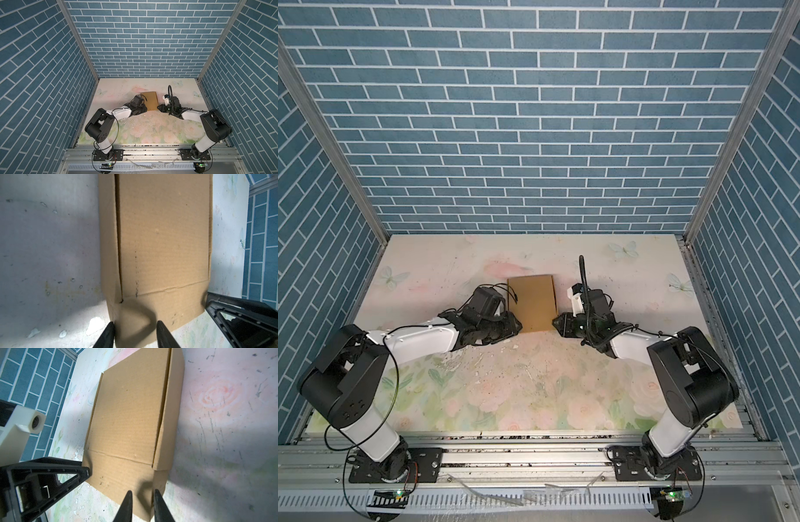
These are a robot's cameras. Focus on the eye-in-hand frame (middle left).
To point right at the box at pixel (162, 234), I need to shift 1.1 inches to the right and 2.9 inches up.
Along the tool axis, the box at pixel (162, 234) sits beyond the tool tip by 1.5 inches.
